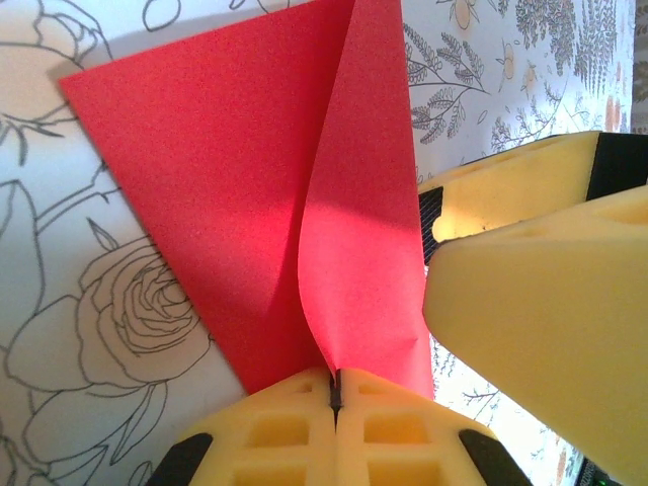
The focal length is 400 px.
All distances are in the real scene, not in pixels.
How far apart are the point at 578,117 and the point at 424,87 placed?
210 mm

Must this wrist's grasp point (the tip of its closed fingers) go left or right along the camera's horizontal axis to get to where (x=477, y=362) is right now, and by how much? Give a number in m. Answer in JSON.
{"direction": "right", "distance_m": 0.020}

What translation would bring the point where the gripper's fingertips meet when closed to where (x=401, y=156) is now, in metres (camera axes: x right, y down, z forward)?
(0.019, -0.059, 0.016)

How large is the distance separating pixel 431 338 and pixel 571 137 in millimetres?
77

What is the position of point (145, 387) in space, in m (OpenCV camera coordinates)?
(-0.031, 0.024, 0.067)

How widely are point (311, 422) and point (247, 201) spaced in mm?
42

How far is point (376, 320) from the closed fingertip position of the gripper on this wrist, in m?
0.02

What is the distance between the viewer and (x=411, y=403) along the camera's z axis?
7.2cm

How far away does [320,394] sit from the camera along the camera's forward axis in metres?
0.08

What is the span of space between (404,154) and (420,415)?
70mm

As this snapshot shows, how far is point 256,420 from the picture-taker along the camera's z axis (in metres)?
0.07

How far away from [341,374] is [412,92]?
85 millimetres

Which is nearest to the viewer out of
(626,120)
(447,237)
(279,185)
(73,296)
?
(73,296)

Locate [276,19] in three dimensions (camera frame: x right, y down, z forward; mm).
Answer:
(-10, -45, 79)

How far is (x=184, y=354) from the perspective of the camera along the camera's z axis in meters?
0.07

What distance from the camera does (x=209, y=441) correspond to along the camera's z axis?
0.06m

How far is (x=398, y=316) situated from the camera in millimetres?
115

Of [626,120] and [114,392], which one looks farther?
[626,120]

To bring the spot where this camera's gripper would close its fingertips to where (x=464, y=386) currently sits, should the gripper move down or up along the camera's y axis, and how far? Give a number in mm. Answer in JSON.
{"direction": "down", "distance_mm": 25}

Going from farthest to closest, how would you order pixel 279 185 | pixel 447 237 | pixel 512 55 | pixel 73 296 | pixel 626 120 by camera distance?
pixel 626 120 → pixel 512 55 → pixel 447 237 → pixel 279 185 → pixel 73 296

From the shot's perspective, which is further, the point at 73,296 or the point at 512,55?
the point at 512,55

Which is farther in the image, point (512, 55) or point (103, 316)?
point (512, 55)

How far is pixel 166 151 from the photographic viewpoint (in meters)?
0.07

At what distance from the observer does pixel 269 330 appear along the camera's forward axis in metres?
0.08

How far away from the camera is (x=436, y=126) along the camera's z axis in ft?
0.43

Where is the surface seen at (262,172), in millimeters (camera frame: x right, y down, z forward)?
(-13, -14, 79)
